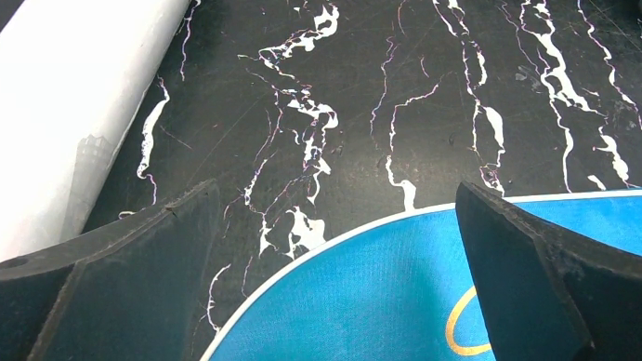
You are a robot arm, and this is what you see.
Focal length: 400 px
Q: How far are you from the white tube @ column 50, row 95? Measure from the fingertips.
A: 13 cm
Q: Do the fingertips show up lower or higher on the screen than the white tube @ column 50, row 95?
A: lower
